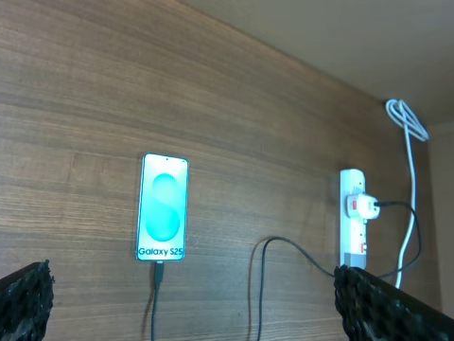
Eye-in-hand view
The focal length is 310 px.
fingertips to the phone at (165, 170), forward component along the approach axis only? Approx. 32.2 cm
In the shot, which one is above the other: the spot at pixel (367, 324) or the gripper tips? The gripper tips
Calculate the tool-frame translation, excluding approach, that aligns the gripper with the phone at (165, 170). Left 5.0 cm and down 12.0 cm
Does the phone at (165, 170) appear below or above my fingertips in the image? Above
